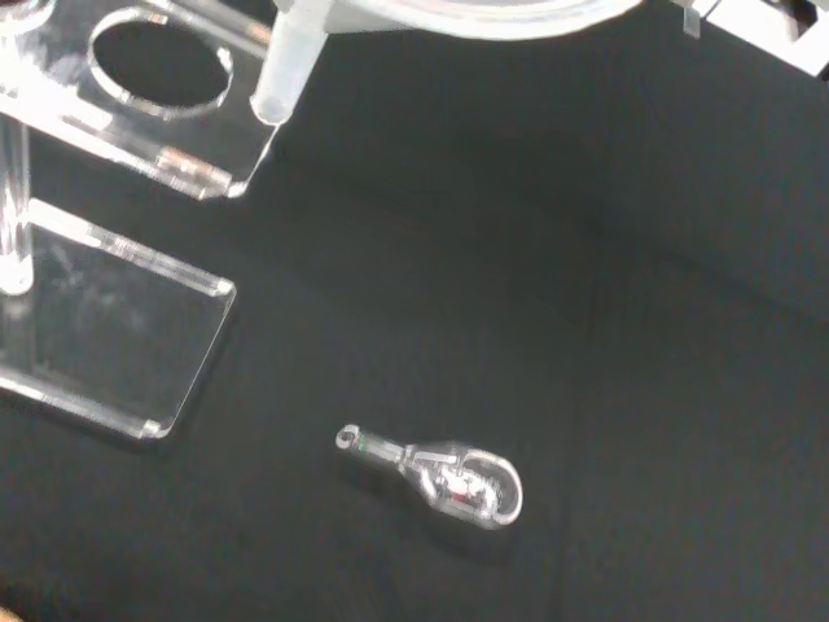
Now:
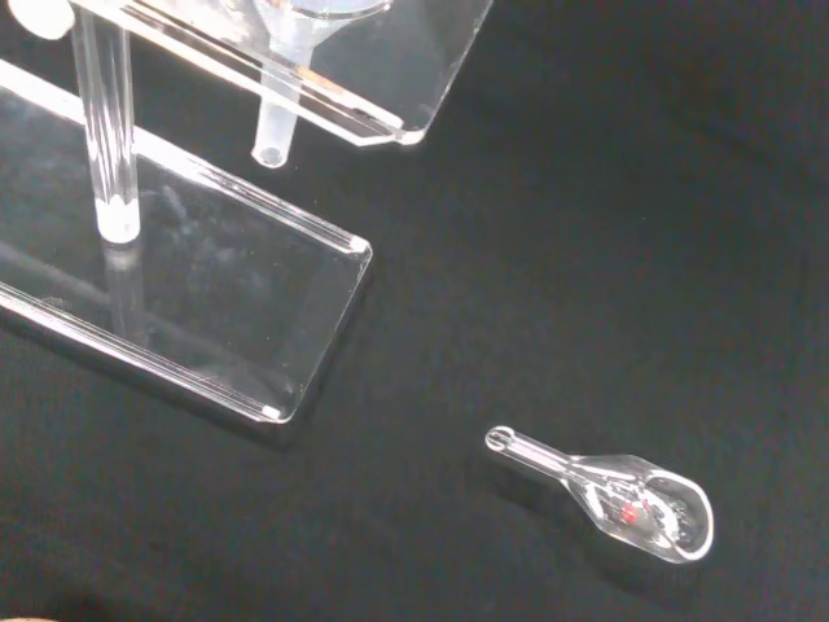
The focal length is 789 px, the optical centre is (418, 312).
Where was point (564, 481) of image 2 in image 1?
[401, 469]
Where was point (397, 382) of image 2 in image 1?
[259, 398]
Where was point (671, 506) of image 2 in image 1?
[490, 481]
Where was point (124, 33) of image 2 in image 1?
[25, 127]
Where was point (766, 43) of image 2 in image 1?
[557, 120]
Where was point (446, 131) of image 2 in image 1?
[295, 195]
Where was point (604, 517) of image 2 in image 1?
[435, 496]
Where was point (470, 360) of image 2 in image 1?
[322, 378]
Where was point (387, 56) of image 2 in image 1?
[220, 136]
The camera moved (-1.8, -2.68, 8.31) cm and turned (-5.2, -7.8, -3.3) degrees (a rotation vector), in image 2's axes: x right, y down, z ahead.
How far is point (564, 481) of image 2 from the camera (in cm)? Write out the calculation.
In image 1: (401, 469)
Lens distortion: small
Corrected for the turn = (401, 469) rotated by (5.2, 7.8, 3.3) degrees = (501, 398)
Disparity in y = 398 - 481 = -83 px
Pixels from centre = 398 - 312 = 86 px
Depth = (focal length × move down - pixels from centre × move ahead) / disparity = (789 × (-2.68) - 86 × 8.31) / (-83) = (-2114.52 - 714.66) / (-83) = -2829.18 / (-83) = 34.1 cm
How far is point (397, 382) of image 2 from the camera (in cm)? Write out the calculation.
In image 1: (259, 398)
Lens distortion: small
Corrected for the turn = (259, 398) rotated by (5.2, 7.8, 3.3) degrees = (366, 319)
Disparity in y = 319 - 382 = -63 px
Pixels from centre = 319 - 312 = 7 px
Depth = (focal length × move down - pixels from centre × move ahead) / disparity = (789 × (-2.68) - 7 × 8.31) / (-63) = (-2114.52 - 58.17) / (-63) = -2172.69 / (-63) = 34.5 cm
